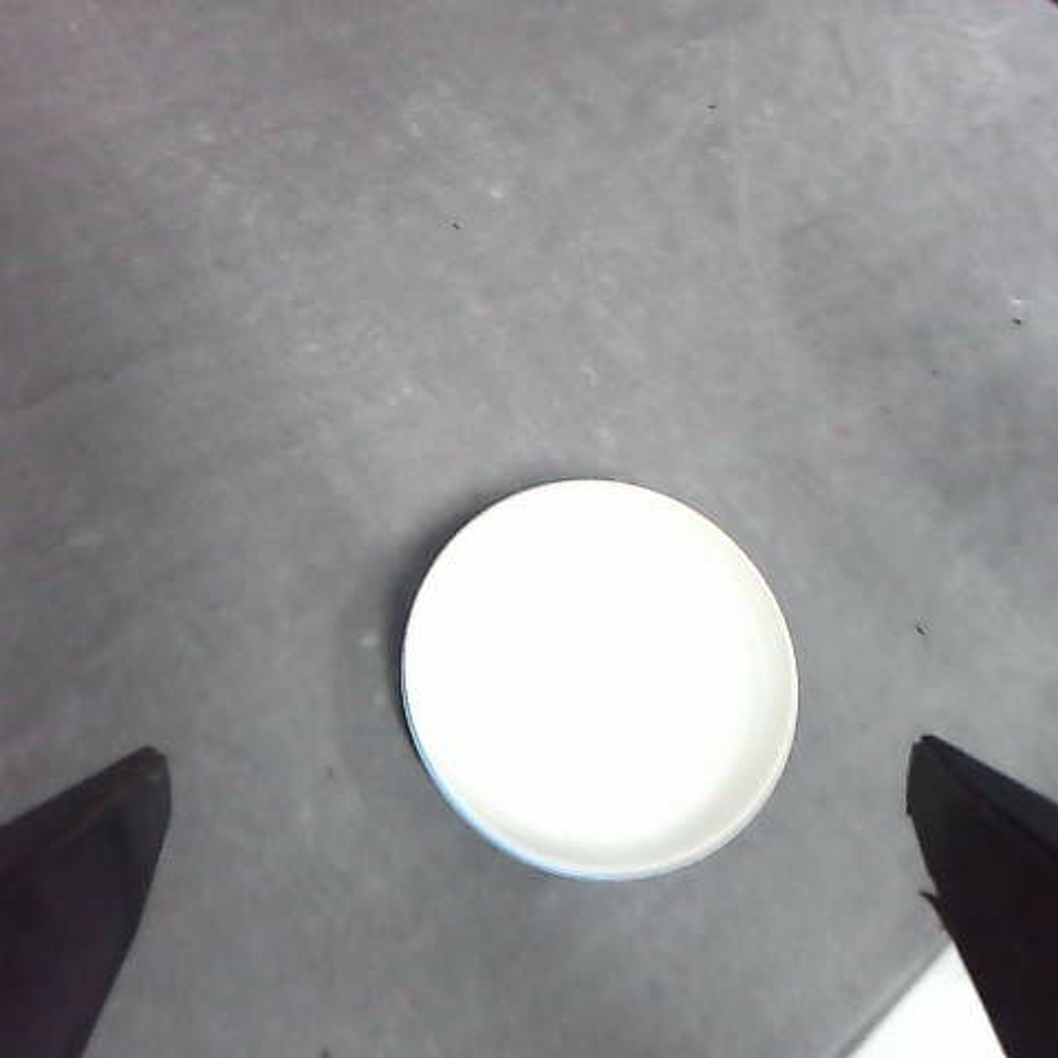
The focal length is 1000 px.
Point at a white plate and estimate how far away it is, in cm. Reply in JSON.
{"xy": [598, 677], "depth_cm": 52.0}
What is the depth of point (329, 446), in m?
0.546
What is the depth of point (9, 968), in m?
0.092
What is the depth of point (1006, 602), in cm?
61.2
